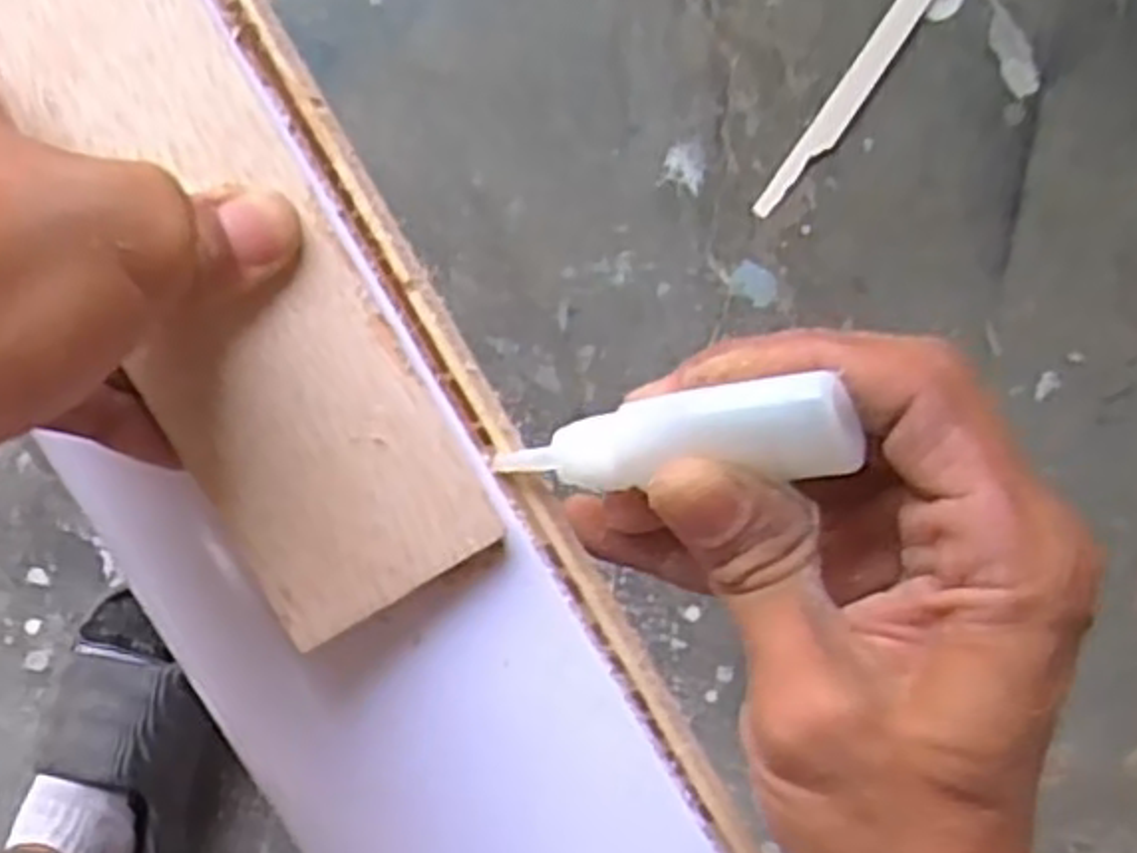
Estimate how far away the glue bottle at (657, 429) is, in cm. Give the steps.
Edges: (493, 471), (860, 419)
Actual size ≈ 7.9 cm
Size in pixels = √((860 - 493)² + (471 - 419)²) = 371 px
Focal length ≈ 1170 px
Depth = focal length · actual size / size in pixels = 1170 · 7.9 / 371 = 24.9 cm
